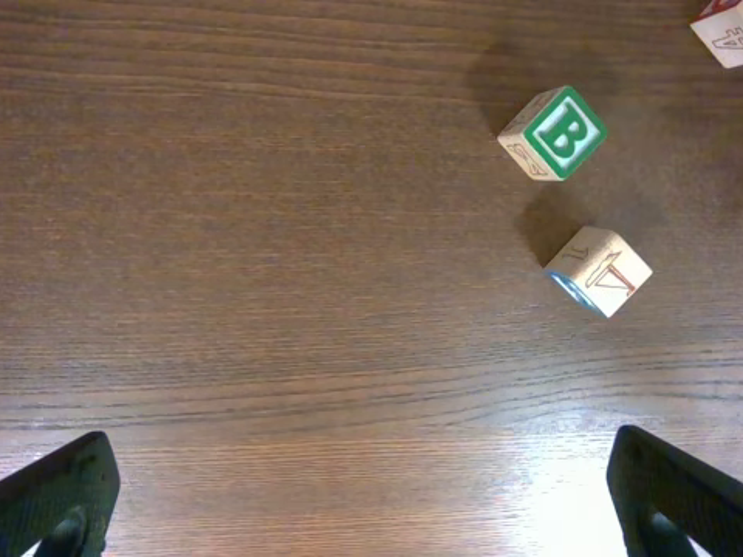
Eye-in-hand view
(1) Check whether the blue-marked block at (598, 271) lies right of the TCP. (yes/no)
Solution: yes
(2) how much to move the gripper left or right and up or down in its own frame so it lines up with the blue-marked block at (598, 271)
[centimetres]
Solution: The gripper should go 11.0 centimeters to the right and 2.8 centimeters down.
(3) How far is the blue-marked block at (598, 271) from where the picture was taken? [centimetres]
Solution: Close to 23.6 centimeters.
